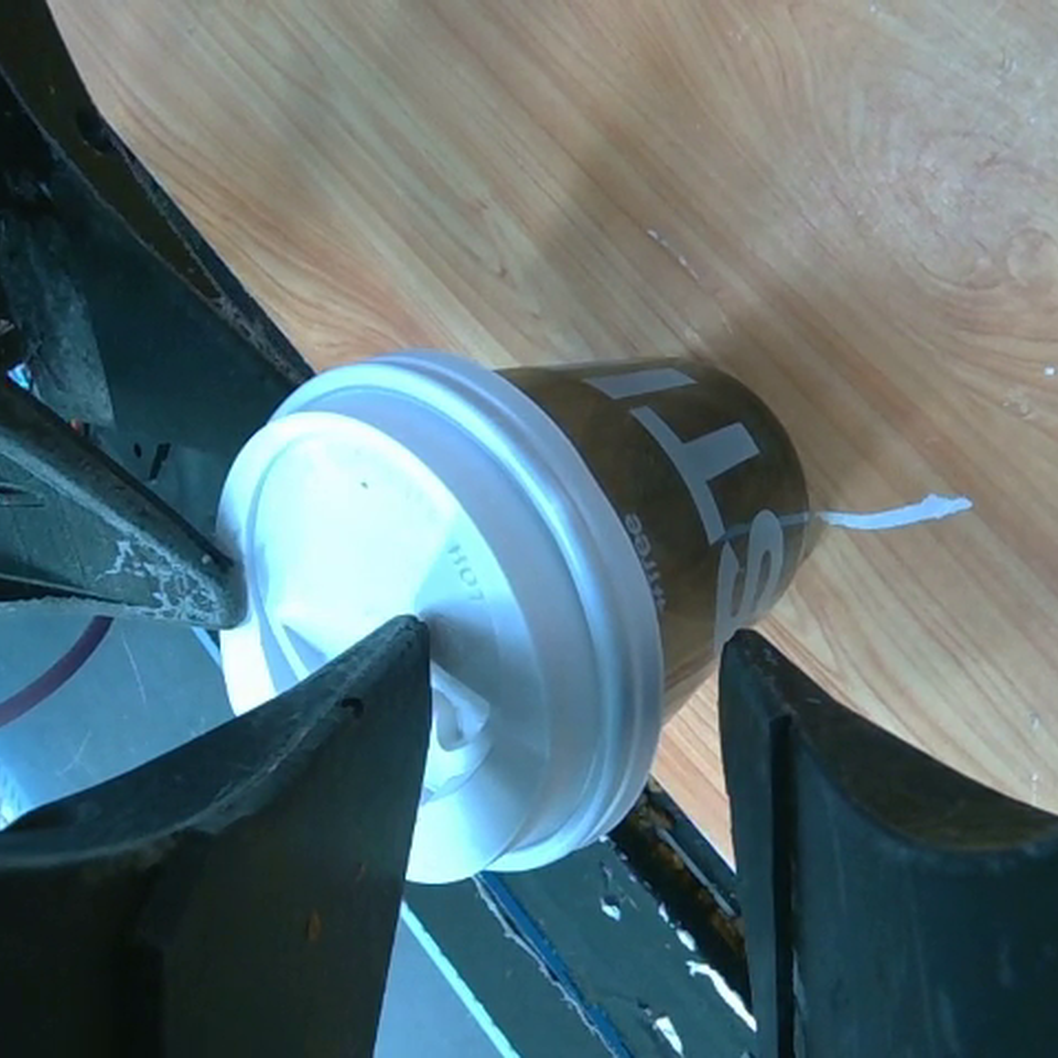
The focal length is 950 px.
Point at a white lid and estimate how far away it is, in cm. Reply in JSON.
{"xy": [411, 505], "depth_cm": 13.4}
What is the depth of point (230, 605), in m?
0.163
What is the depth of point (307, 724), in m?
0.099
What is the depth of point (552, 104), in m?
0.223
